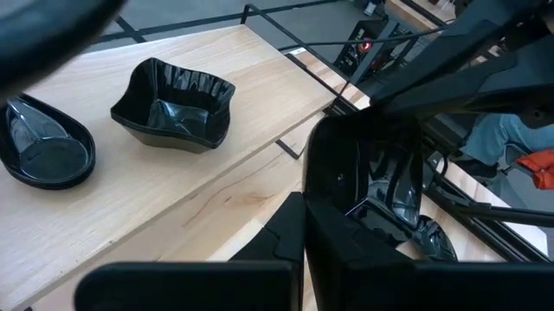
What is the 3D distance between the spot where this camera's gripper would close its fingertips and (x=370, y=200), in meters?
0.06

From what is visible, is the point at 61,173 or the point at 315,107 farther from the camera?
the point at 315,107

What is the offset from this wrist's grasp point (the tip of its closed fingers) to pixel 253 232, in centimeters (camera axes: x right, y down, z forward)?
(-4.6, 8.6, 28.7)

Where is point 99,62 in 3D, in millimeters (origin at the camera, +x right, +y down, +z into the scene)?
(-189, -101, 293)

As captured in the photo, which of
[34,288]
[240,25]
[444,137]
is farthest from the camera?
[444,137]

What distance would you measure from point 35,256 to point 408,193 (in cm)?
23.0

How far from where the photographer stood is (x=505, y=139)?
1.74 metres

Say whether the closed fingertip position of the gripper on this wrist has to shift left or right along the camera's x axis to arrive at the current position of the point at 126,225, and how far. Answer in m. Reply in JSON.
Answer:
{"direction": "left", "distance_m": 0.120}

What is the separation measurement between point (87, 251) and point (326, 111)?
20.85 inches

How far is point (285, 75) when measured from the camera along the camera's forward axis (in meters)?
0.40

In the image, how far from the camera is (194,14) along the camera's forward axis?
2354 millimetres

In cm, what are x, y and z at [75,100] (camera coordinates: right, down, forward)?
(-18.5, -5.3, 25.3)

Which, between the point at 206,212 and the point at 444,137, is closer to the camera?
the point at 206,212

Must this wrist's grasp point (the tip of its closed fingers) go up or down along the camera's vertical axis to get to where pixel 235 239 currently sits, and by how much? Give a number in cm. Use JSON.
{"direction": "down", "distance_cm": 9.2}

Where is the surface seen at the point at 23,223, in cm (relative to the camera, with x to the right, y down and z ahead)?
(-16.5, 4.2, 18.0)

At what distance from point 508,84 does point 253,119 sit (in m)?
0.24

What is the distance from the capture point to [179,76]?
0.27 meters

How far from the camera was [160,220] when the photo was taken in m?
0.36

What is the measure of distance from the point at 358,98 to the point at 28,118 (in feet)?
2.15

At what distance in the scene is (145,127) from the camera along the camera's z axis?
0.21 meters

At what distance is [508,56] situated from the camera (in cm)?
12.0

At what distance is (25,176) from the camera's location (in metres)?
0.18

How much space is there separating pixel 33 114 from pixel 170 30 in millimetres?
2204

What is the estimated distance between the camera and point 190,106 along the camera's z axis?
0.28 meters

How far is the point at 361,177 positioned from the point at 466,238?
52.1cm

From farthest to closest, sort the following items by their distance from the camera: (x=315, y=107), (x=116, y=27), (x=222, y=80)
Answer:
(x=116, y=27) > (x=315, y=107) > (x=222, y=80)

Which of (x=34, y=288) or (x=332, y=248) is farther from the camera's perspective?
(x=34, y=288)
